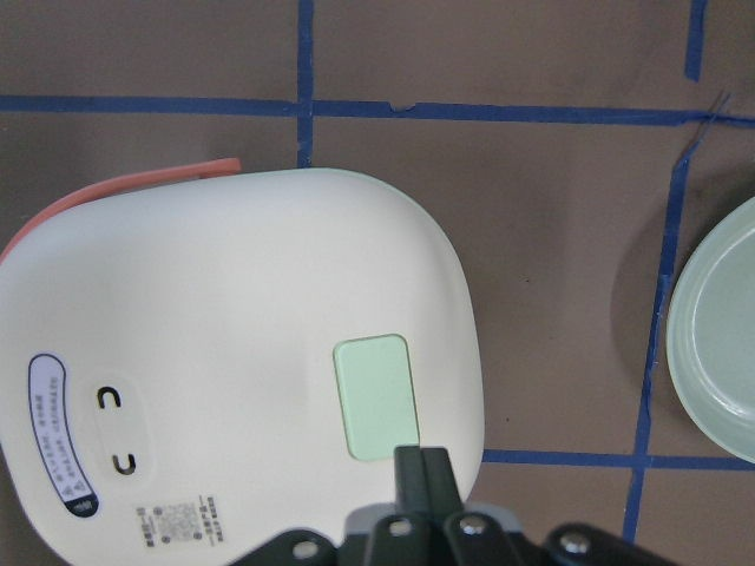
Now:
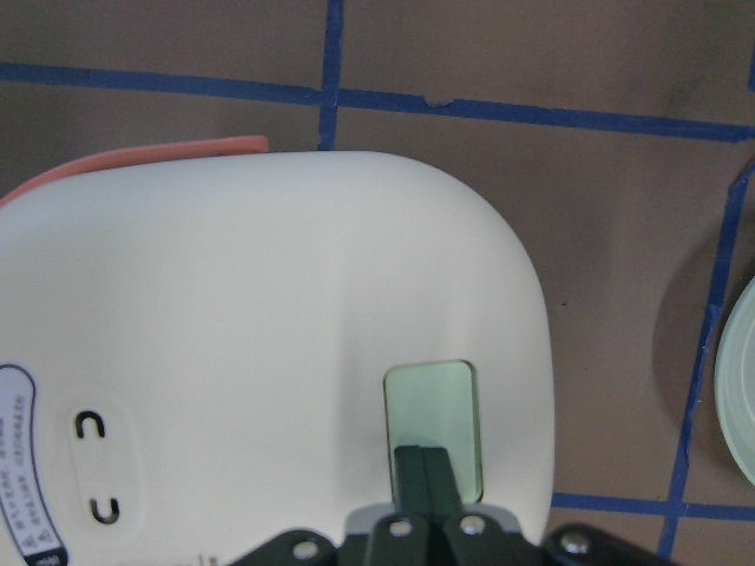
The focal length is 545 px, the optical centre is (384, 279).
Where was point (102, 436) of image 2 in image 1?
[118, 406]
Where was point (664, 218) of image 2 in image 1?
[614, 199]
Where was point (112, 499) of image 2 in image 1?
[129, 455]
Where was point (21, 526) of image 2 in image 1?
[61, 479]
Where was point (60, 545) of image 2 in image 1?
[91, 492]
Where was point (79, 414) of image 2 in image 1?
[100, 390]
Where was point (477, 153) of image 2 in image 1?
[440, 151]
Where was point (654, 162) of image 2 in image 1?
[601, 148]
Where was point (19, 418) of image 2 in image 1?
[54, 394]
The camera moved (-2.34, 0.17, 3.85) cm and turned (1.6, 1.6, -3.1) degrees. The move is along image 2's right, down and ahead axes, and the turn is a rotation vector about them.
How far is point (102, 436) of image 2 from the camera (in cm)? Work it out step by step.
In image 1: (118, 406)
Lens distortion: small
With the camera's turn undone = (118, 406) rotated by (-1.6, -1.6, 3.1) degrees = (90, 409)
Parallax in y = 409 - 436 = -27 px
Pixels from centre = 409 - 279 = 130 px
Depth = (focal length × move down - pixels from centre × move ahead) / parallax = (545 × 0.17 - 130 × 3.85) / (-27) = (92.65 - 500.5) / (-27) = -407.85 / (-27) = 15.1 cm
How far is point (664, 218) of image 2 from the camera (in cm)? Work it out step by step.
In image 1: (614, 199)
Lens distortion: small
With the camera's turn undone = (614, 199) rotated by (-1.6, -1.6, 3.1) degrees = (599, 227)
Parallax in x = 599 - 664 = -65 px
Pixels from centre = 599 - 384 = 215 px
Depth = (focal length × move right - pixels from centre × move ahead) / parallax = (545 × (-2.34) - 215 × 3.85) / (-65) = (-1275.3 - 827.75) / (-65) = -2103.05 / (-65) = 32.4 cm
